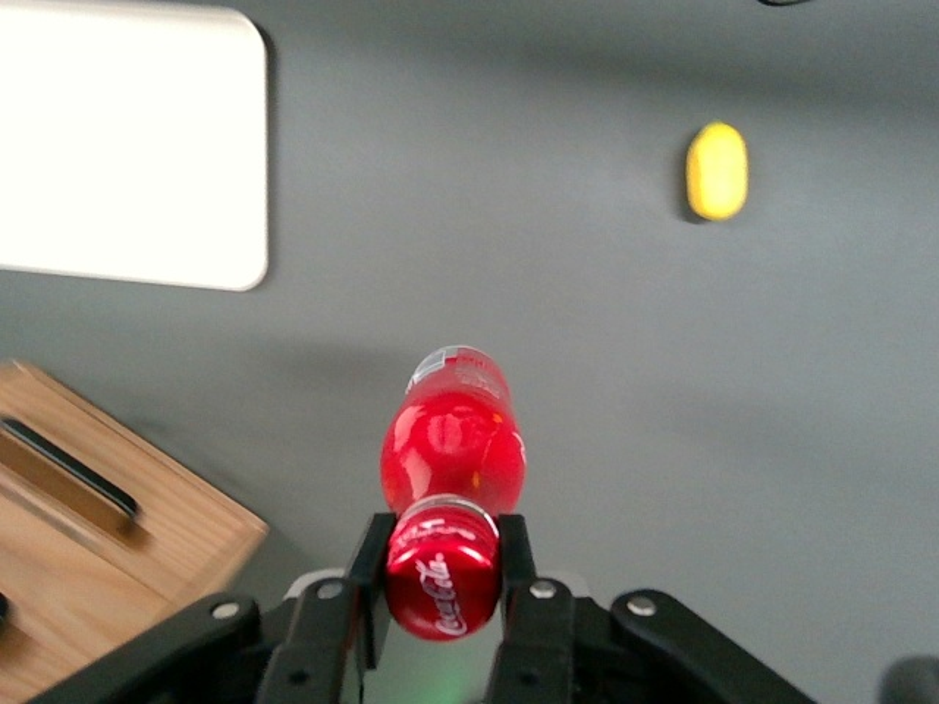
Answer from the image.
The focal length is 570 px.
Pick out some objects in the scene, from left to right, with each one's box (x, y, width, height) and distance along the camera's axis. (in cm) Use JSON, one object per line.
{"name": "wooden drawer box", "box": [0, 362, 267, 342], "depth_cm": 49.1}
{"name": "white tray", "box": [0, 0, 267, 290], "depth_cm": 56.5}
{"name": "yellow oval object", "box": [687, 122, 61, 98], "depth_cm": 50.9}

